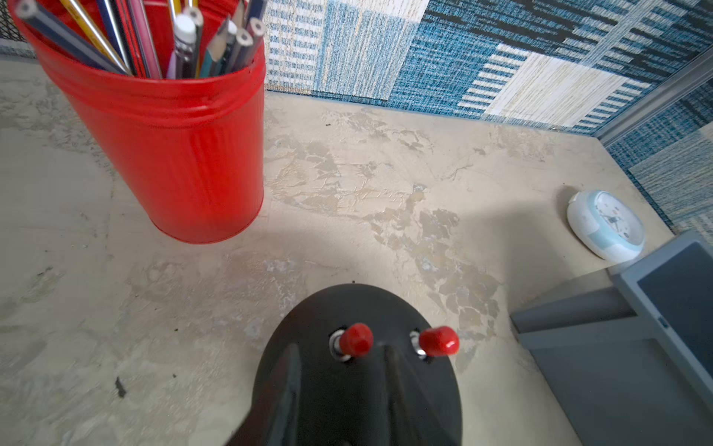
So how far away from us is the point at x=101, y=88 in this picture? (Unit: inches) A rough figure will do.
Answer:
Around 4 inches.
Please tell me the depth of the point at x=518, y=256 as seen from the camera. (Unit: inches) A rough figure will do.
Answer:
Approximately 13 inches.
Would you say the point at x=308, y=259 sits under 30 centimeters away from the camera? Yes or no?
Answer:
yes
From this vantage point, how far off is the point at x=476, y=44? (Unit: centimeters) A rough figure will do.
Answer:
The point at x=476, y=44 sits about 38 centimeters away.
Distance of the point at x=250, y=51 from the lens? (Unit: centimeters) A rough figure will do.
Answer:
The depth is 12 centimeters.
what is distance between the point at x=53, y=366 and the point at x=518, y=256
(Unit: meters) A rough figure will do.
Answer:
Looks like 0.45 meters.
